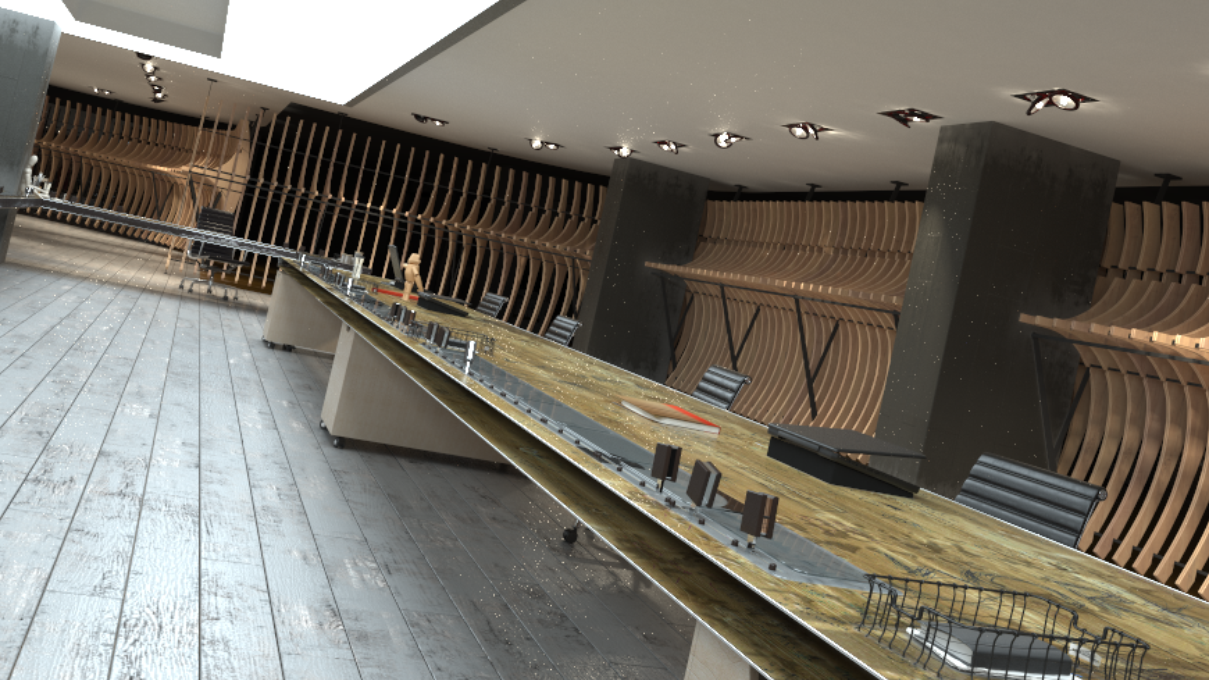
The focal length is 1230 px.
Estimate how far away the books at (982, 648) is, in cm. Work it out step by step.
Edges: (911, 636), (1071, 658)
Actual size ≈ 19.3 cm
Size in the image = √((1071 − 911)² + (658 − 636)²) = 162 px
Depth = focal length × actual size / size in the image = 1230 × 19.3 / 162 = 146.5 cm
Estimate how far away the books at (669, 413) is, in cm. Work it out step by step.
Edges: (620, 403), (720, 427)
Actual size ≈ 30.6 cm
Size in the image = √((720 − 620)² + (427 − 403)²) = 103 px
Depth = focal length × actual size / size in the image = 1230 × 30.6 / 103 = 365.4 cm
